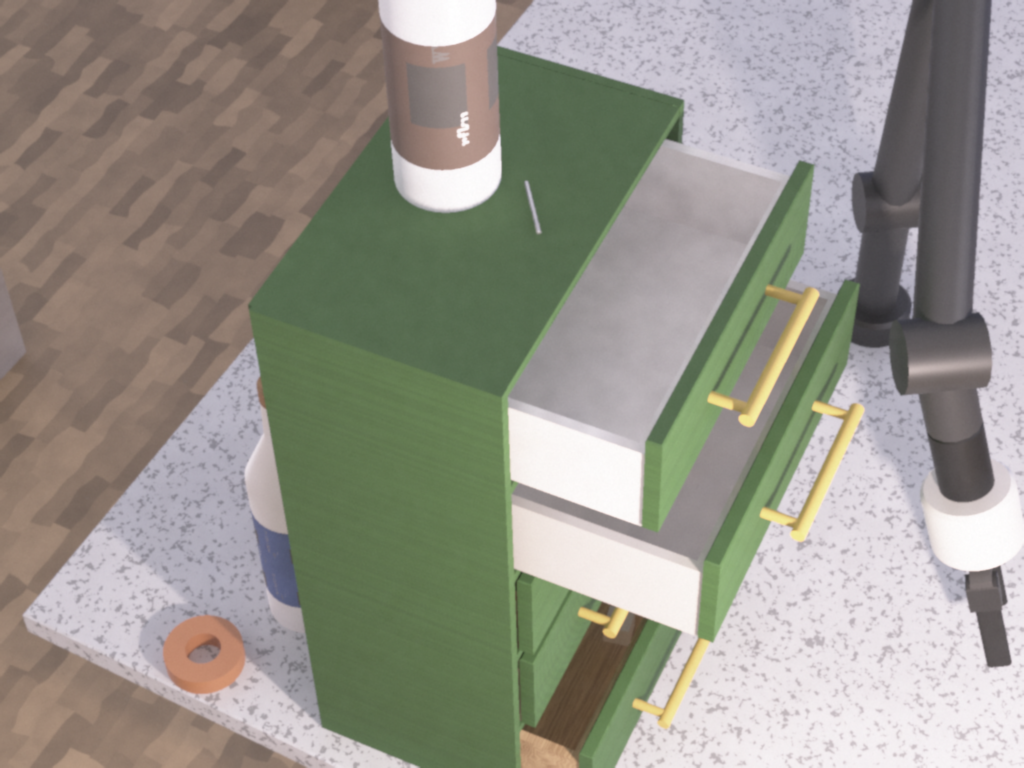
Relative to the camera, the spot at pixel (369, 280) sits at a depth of 1.4 m.
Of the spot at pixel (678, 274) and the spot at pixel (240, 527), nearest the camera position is the spot at pixel (678, 274).
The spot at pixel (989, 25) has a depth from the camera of 1.6 m.
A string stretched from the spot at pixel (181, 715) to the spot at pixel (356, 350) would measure 1.4 m.
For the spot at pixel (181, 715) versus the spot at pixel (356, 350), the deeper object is the spot at pixel (181, 715).
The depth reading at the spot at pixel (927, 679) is 1.8 m.
